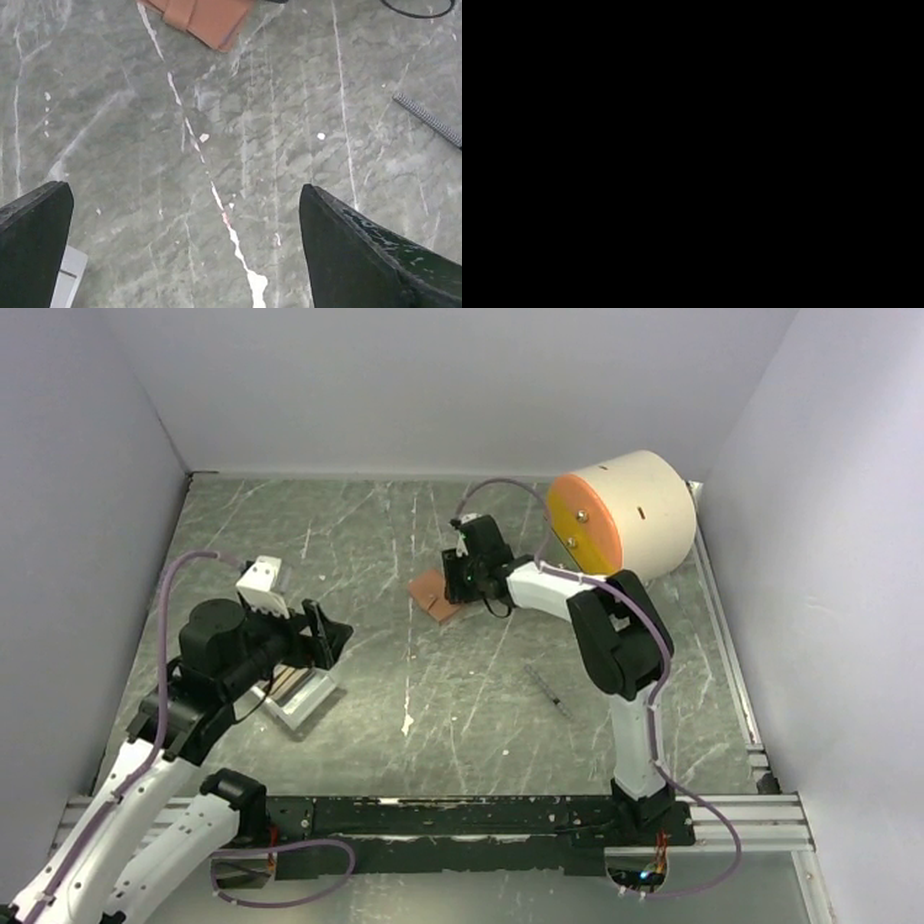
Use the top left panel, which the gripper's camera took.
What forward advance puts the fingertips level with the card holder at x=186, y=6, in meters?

0.273 m

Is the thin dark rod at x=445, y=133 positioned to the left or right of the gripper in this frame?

right

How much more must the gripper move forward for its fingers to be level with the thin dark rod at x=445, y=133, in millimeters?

231 mm

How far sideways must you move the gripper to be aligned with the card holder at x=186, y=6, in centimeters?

left 1.9 cm

